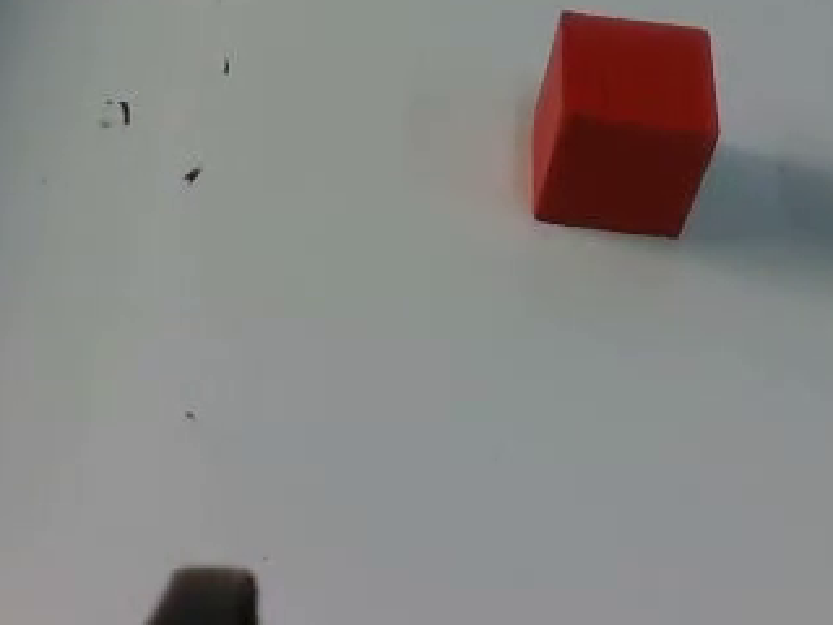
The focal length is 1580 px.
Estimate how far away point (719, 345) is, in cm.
49.5
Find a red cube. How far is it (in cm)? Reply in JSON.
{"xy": [628, 102], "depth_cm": 49.0}
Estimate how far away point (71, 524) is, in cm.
43.4
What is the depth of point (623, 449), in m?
0.466
